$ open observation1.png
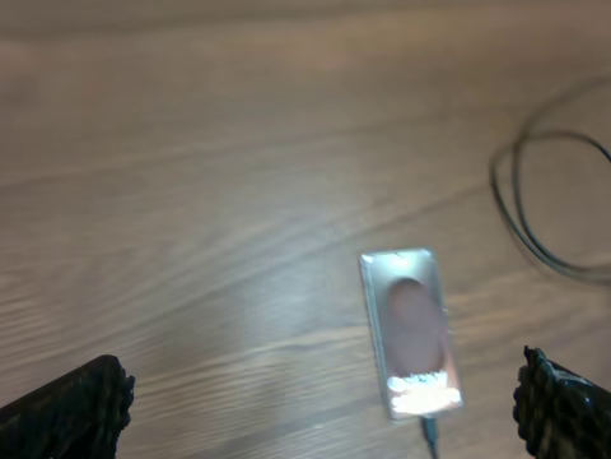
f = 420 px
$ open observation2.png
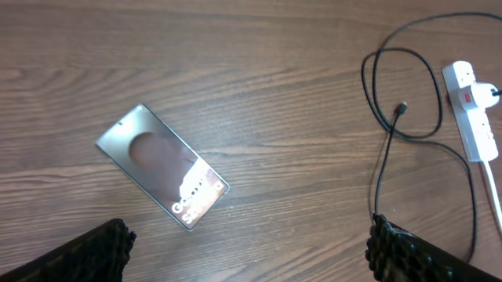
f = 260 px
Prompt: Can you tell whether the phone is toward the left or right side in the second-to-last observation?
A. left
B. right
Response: B. right

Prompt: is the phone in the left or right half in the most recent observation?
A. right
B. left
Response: B. left

